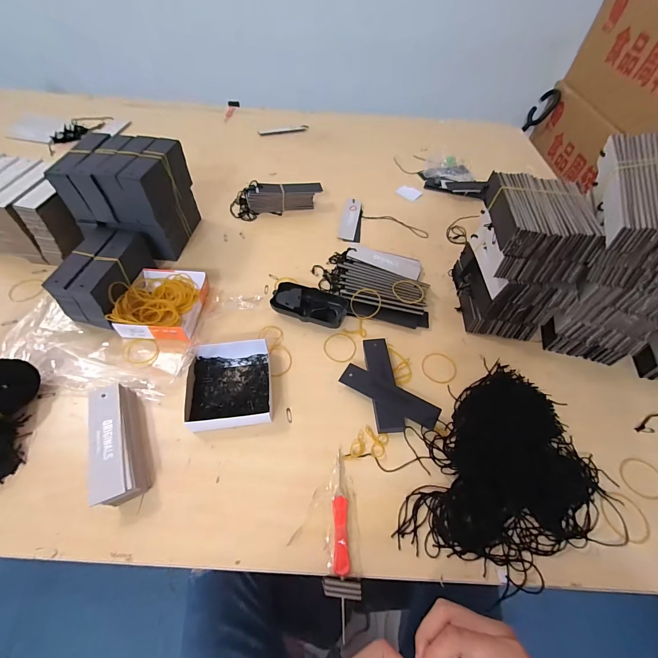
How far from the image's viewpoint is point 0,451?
0.344m

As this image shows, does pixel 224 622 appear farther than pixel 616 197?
Yes

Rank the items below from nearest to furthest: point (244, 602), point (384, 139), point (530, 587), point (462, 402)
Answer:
point (530, 587)
point (462, 402)
point (244, 602)
point (384, 139)

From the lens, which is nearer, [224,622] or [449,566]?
[449,566]

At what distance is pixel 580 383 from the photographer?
427 mm

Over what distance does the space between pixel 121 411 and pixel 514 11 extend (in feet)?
7.847

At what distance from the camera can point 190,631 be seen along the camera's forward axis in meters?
0.437

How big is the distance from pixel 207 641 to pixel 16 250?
0.627m

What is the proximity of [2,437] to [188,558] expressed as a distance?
0.250m

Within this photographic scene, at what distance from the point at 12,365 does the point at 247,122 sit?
2.668 feet

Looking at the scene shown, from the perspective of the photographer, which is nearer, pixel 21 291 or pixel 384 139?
pixel 21 291

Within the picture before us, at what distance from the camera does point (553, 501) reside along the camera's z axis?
1.124 ft

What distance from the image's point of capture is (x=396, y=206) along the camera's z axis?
672 mm

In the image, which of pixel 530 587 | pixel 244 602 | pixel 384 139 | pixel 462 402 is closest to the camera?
pixel 530 587

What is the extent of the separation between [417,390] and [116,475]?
0.347 metres

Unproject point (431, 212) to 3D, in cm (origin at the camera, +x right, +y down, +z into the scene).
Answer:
(21.2, -24.0, 66.1)

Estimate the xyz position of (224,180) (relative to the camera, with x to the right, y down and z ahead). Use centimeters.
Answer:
(-22.3, -31.6, 68.3)

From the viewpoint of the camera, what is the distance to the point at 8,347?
1.372 ft

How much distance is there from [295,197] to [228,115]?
1.637 feet

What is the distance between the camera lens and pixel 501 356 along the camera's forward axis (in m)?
0.453

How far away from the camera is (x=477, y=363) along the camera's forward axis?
17.54 inches

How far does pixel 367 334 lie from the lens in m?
0.468

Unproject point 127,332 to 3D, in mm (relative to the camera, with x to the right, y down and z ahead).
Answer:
(-275, 5, 437)
